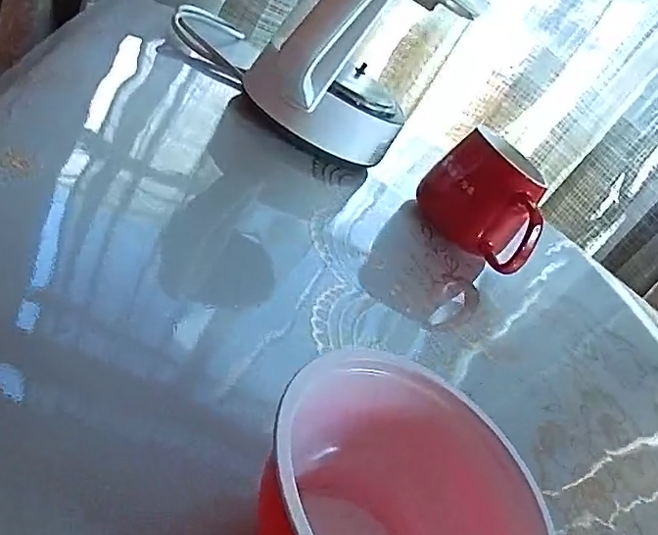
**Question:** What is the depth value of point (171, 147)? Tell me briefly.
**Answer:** Roughly 351mm.

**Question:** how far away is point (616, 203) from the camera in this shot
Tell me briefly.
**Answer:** Somewhere near 1026mm.

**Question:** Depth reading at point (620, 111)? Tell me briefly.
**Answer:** It's about 966mm away.

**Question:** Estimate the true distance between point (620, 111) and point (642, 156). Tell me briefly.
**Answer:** About 91mm apart.

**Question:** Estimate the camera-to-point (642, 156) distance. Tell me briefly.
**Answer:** The depth is 981mm.

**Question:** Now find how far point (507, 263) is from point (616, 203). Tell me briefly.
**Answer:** 691mm or so.

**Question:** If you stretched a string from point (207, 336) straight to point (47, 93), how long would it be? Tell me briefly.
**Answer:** Close to 199mm.

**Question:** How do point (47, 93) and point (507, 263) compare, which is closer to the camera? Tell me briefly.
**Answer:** Looks like point (47, 93).

